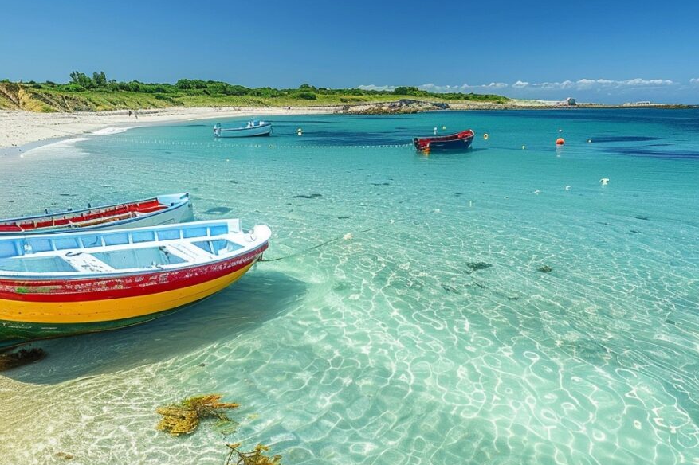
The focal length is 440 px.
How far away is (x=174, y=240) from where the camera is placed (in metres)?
10.7

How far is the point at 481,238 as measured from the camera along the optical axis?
15734mm

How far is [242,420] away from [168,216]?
7.72 metres

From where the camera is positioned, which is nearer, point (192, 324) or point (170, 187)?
point (192, 324)

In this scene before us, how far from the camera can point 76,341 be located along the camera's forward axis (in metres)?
8.57

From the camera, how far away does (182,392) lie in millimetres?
7377

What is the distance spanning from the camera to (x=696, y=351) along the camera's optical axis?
9.06m

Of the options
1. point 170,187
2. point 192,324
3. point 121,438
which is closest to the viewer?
point 121,438

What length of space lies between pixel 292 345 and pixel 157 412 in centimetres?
286

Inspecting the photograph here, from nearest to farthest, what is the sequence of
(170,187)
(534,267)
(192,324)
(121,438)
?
(121,438), (192,324), (534,267), (170,187)

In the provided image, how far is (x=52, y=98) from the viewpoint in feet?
241

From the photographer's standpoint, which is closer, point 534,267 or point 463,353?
point 463,353

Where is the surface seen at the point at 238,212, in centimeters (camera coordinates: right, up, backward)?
(-479, 85, -1864)

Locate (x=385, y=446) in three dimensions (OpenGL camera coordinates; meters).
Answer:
(0.51, -3.10, -6.52)

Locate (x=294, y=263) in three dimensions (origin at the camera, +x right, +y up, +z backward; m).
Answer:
(-1.68, -0.91, -13.21)

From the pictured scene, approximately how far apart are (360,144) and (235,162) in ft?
61.4

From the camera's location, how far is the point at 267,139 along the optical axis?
52.9 m

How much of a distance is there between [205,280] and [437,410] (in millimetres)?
5115

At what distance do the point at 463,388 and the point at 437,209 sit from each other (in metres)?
12.6

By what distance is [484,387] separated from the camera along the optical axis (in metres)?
7.88

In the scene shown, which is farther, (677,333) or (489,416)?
(677,333)

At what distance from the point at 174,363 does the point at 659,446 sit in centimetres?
797

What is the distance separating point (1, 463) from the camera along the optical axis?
224 inches
